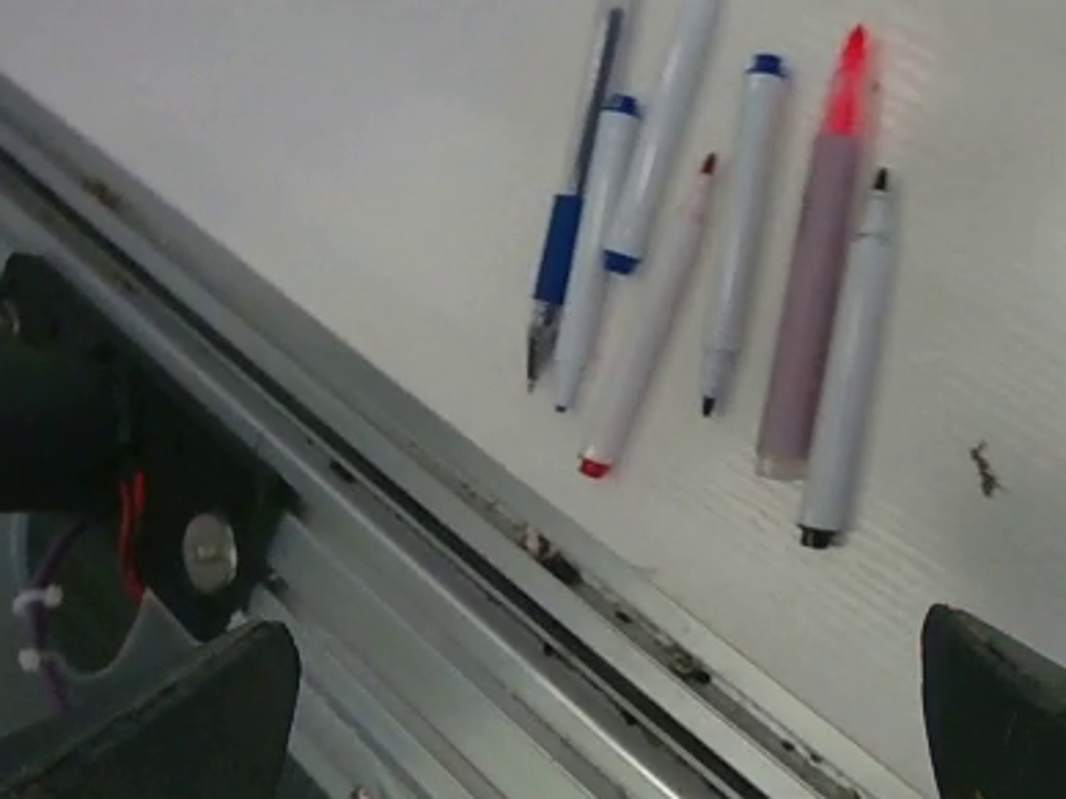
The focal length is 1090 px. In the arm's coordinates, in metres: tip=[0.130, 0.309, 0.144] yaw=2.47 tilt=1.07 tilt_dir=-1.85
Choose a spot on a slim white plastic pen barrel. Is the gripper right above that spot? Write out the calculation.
Slim white plastic pen barrel: at (853, 361)
Spot straight below the gripper: (920, 611)
Gap right in the image ≈ -0.011 m
Gap up in the image ≈ 0.058 m
Image right, in the arm's axes = (cos(yaw), sin(yaw)) = (cos(2.47), sin(2.47)) = (-0.783, 0.622)
Image up, in the arm's axes = (-sin(yaw), cos(yaw)) = (-0.622, -0.783)
Move = gap right × image right + gap up × image up = -0.011 × (-0.783, 0.622) + 0.058 × (-0.622, -0.783) = (-0.027, -0.052) m
New position = tip + move = (0.130, 0.309) + (-0.027, -0.052) = (0.103, 0.257) m
Distance to move = √((-0.027)² + (-0.052)²) = 0.059 m
Lined up (within 0.02 m)? 0.059 ≥ 0.02, so no
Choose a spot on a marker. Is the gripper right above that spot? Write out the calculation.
Marker: at (633, 369)
Spot straight below the gripper: (920, 611)
Gap right in the image ≈ -0.073 m
Gap up in the image ≈ 0.062 m
Image right, in the arm's axes = (cos(yaw), sin(yaw)) = (cos(2.47), sin(2.47)) = (-0.783, 0.622)
Image up, in the arm's axes = (-sin(yaw), cos(yaw)) = (-0.622, -0.783)
Move = gap right × image right + gap up × image up = -0.073 × (-0.783, 0.622) + 0.062 × (-0.622, -0.783) = (0.019, -0.094) m
New position = tip + move = (0.130, 0.309) + (0.019, -0.094) = (0.149, 0.215) m
Distance to move = √(0.019² + (-0.094)²) = 0.096 m
Lined up (within 0.02 m)? 0.096 ≥ 0.02, so no
